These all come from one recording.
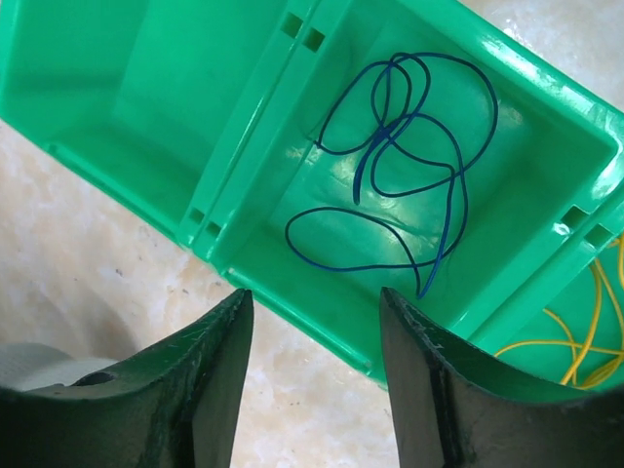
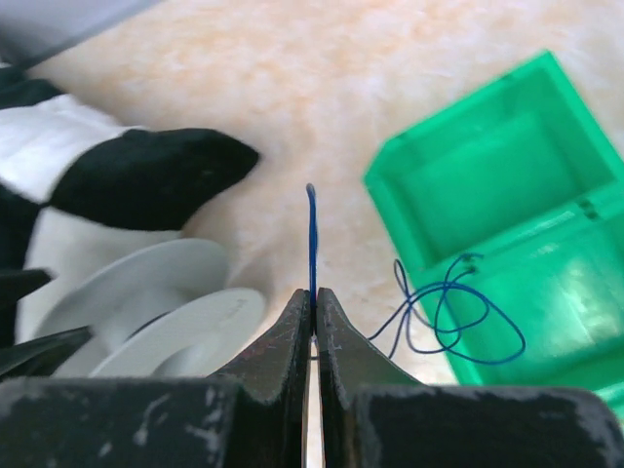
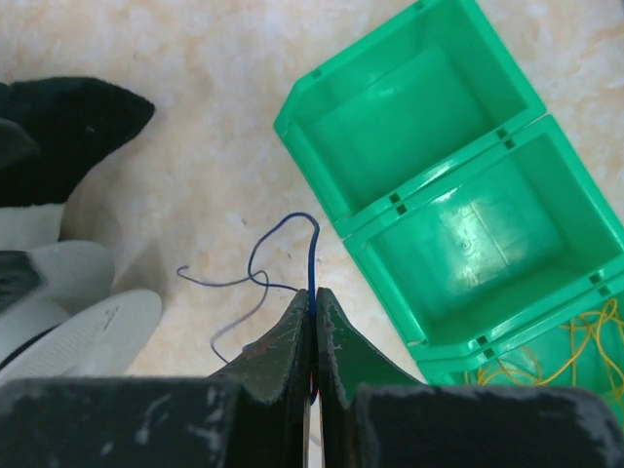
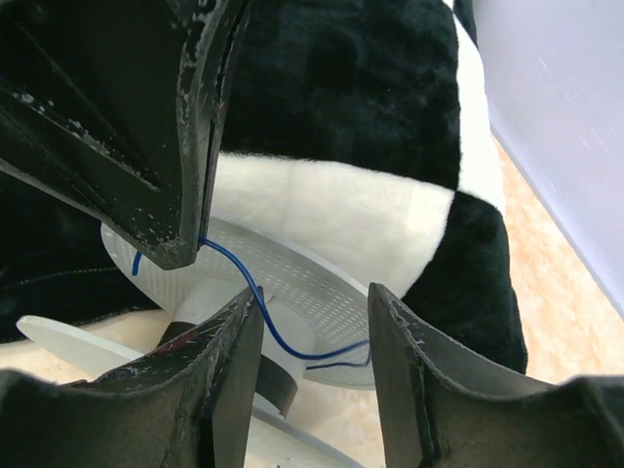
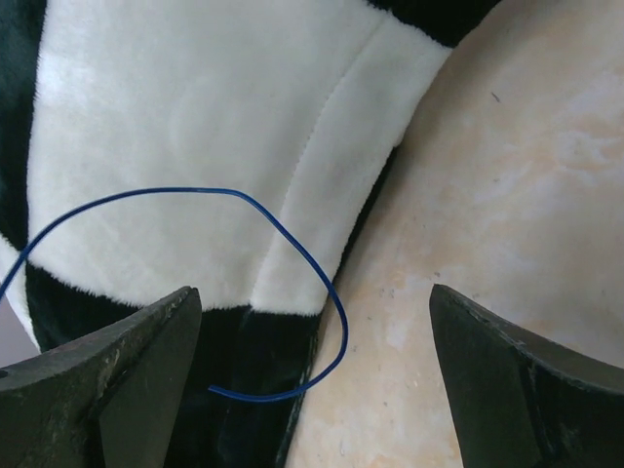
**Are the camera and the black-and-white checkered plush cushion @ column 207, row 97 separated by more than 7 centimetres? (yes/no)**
Yes.

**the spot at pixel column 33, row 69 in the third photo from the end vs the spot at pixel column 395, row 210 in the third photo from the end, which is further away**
The spot at pixel column 33, row 69 in the third photo from the end.

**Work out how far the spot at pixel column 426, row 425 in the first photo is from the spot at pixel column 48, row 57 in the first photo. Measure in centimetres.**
Approx. 23.0 centimetres.

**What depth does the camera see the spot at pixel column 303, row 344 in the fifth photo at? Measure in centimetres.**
Approx. 23.7 centimetres.

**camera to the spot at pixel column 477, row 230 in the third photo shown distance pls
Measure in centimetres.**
Approx. 37.3 centimetres.

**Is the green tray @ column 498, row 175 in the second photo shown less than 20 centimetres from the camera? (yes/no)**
No.

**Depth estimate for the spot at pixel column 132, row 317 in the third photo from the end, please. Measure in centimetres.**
Approx. 36.1 centimetres.

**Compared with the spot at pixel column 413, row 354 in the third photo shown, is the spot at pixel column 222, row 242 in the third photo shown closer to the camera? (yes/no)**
No.

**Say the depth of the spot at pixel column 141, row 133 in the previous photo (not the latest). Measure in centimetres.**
Approx. 9.9 centimetres.

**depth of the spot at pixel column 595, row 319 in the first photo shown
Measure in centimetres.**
Approx. 21.8 centimetres.

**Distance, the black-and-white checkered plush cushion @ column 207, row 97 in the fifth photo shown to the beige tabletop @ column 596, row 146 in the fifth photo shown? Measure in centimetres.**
Approx. 14.4 centimetres.

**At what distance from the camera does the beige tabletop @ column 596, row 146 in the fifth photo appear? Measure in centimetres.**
Approx. 15.3 centimetres.

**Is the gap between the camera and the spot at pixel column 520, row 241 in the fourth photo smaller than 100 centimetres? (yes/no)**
Yes.

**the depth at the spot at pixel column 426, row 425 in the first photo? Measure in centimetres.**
Approx. 8.1 centimetres.

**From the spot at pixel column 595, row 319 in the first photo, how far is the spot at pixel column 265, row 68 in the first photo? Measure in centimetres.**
Approx. 20.8 centimetres.

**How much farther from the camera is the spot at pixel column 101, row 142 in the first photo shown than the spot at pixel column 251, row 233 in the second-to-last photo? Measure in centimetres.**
8.3 centimetres.

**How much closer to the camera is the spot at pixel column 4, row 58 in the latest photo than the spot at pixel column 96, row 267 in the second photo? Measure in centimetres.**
25.1 centimetres.

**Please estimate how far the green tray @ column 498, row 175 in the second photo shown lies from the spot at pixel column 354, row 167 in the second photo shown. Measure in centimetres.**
Approx. 14.4 centimetres.

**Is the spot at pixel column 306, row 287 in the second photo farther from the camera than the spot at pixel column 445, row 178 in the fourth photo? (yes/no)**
Yes.

